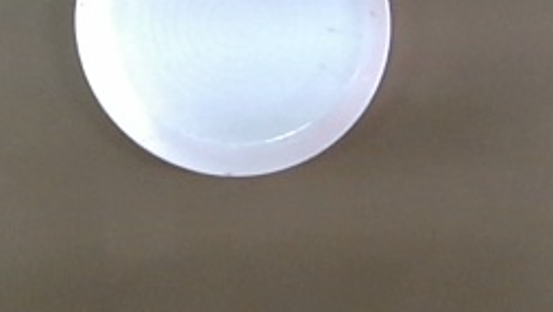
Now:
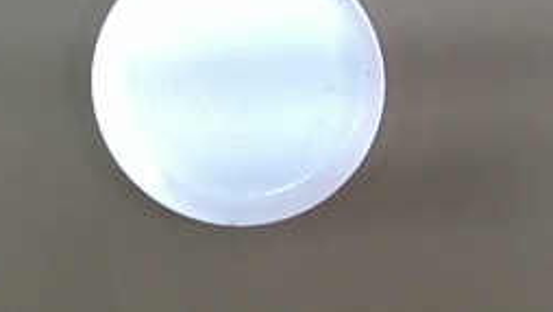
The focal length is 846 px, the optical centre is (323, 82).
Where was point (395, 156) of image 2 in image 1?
[401, 100]
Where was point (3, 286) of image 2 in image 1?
out of view
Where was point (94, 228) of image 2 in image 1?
[84, 178]
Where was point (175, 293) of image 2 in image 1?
[171, 245]
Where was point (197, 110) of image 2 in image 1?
[189, 54]
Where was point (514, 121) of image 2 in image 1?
[528, 62]
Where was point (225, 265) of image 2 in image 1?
[222, 215]
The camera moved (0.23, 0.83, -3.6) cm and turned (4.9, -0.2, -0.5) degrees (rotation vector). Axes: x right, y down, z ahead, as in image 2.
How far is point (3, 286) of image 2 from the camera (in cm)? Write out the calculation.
Match in image 1: out of view, so can't triangulate
Depth by eye ≈ 57.6 cm
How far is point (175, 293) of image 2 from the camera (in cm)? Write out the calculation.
Match in image 1: (171, 245)
Lens distortion: small
Without the rotation = (171, 245) rotated by (-4.9, 0.2, 0.5) degrees = (169, 320)
Disparity in y = 320 - 293 = 27 px
Pixels from centre = 320 - 82 = 238 px
Depth = (focal length × move down - pixels from centre × move ahead) / disparity = (846 × 0.83 - 238 × (-3.6)) / 27 = (702.18 - (-856.8)) / 27 = 1558.98 / 27 = 57.7 cm
